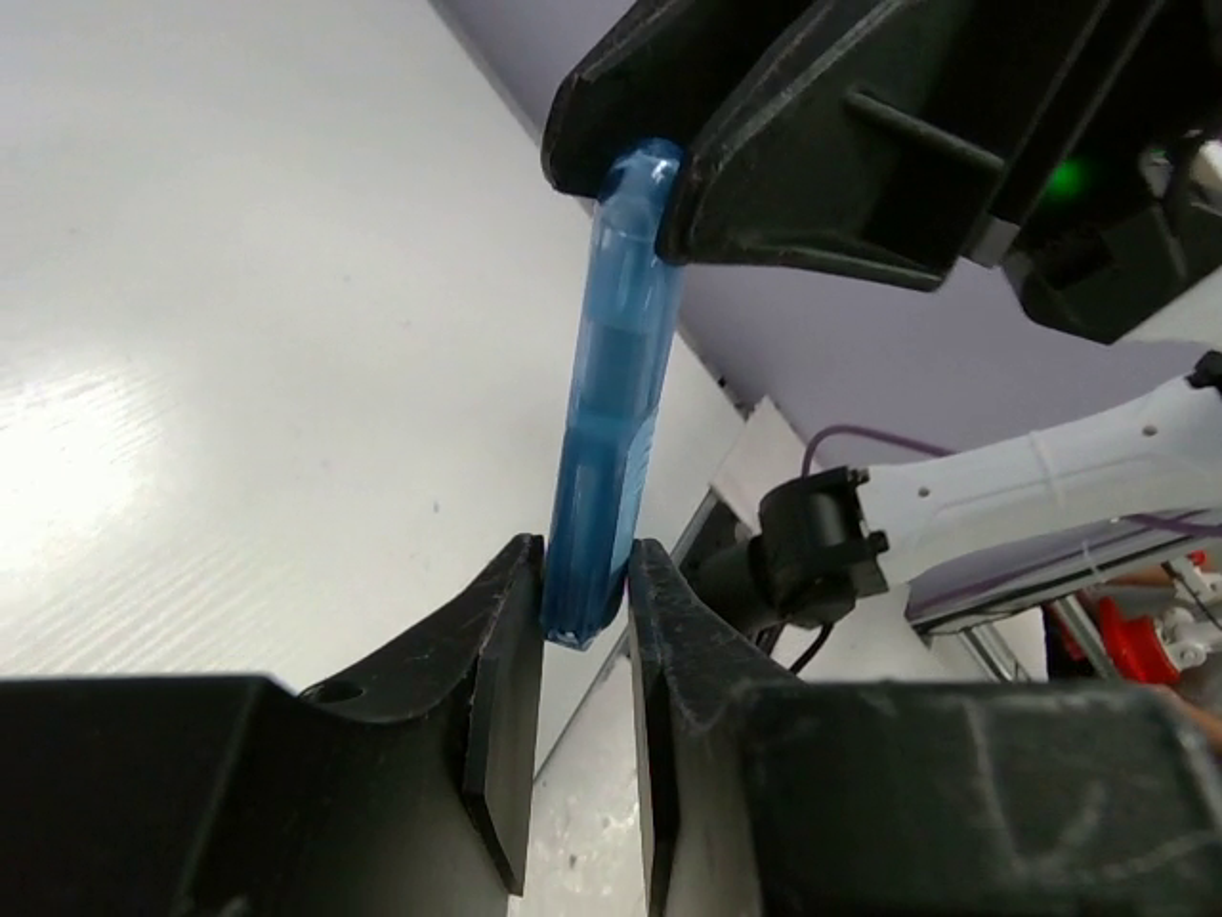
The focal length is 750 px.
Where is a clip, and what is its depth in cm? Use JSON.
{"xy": [608, 383], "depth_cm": 11.3}
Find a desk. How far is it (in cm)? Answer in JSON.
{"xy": [231, 383], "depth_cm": 36.5}
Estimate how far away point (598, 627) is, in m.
0.13
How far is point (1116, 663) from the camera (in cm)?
119.2
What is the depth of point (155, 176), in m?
0.39
